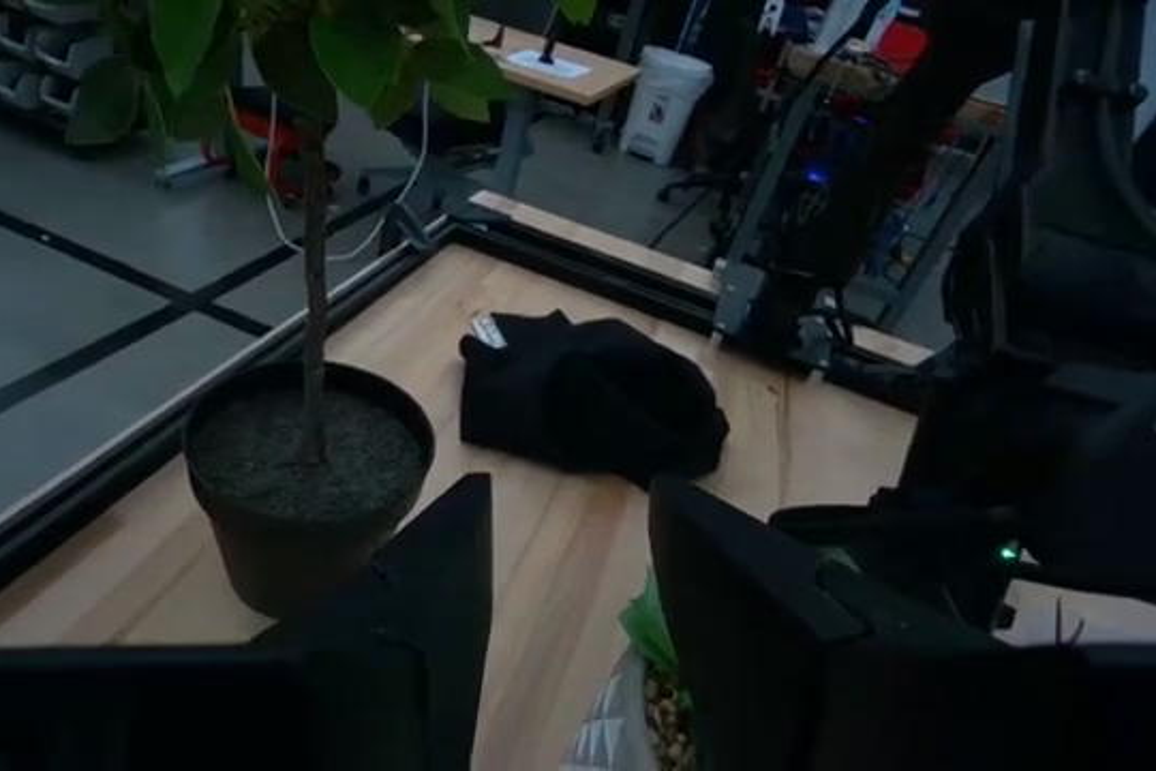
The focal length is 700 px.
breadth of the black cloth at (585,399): 12.2 cm.
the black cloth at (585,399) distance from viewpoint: 50.4 cm.
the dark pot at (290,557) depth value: 31.5 cm.
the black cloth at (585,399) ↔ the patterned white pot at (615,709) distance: 28.7 cm.
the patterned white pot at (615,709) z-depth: 23.7 cm.
